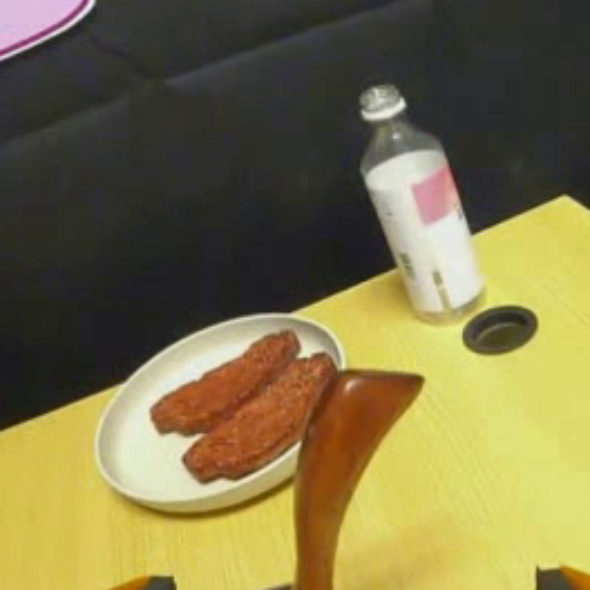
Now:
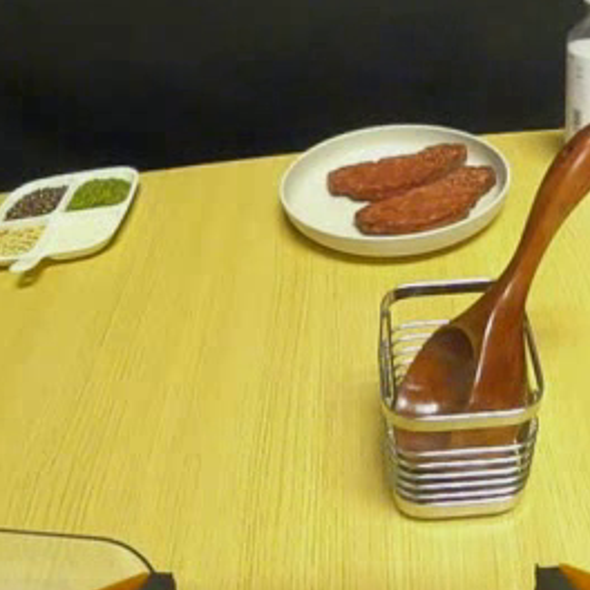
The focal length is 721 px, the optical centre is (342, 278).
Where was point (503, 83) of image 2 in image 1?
[324, 233]
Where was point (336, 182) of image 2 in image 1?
[160, 418]
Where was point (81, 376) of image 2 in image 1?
out of view
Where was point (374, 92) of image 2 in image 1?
[189, 285]
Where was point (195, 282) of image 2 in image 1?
[36, 576]
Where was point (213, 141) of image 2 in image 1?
[44, 374]
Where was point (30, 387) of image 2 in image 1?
out of view
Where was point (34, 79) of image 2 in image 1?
out of view
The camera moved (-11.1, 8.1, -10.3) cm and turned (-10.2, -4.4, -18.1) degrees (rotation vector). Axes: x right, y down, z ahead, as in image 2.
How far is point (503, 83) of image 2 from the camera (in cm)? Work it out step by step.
In image 1: (324, 233)
Lens distortion: too large to triangulate
Depth ≈ 85.8 cm
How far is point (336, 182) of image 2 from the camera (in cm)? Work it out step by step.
In image 1: (160, 418)
Lens distortion: too large to triangulate
Depth ≈ 66.2 cm
